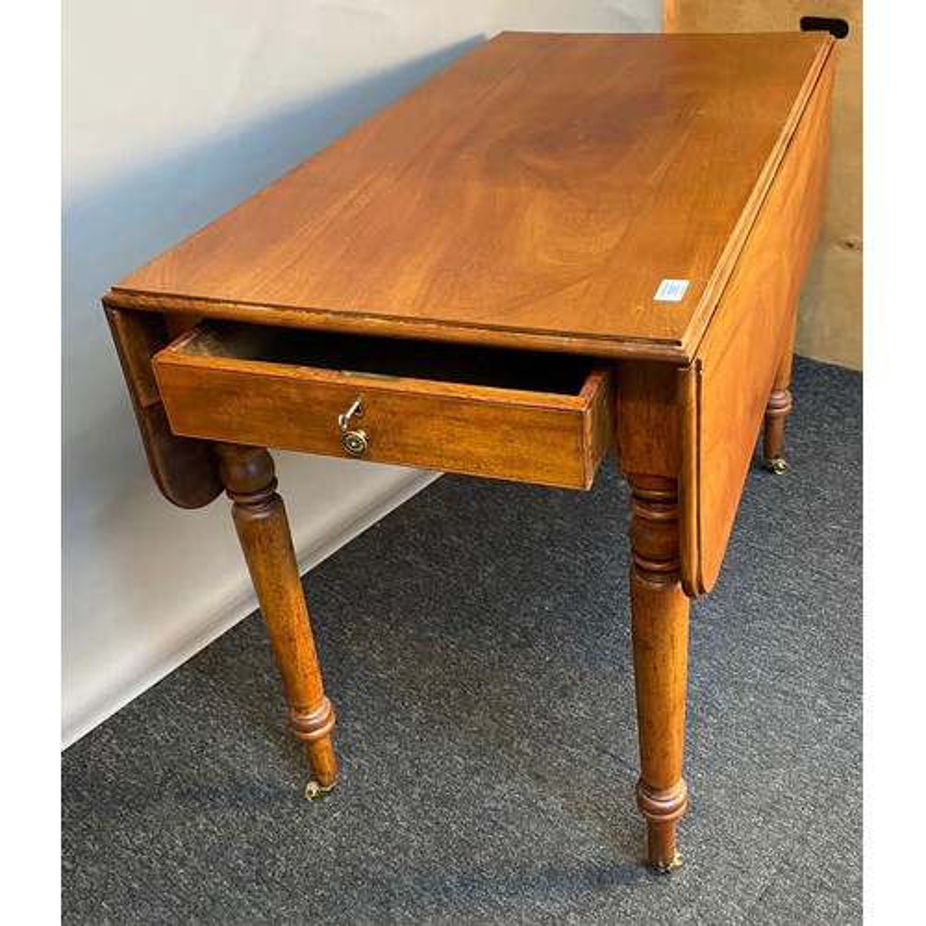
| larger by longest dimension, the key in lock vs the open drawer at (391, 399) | the open drawer |
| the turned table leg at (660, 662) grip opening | 6 cm |
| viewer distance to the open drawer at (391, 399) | 181 cm |
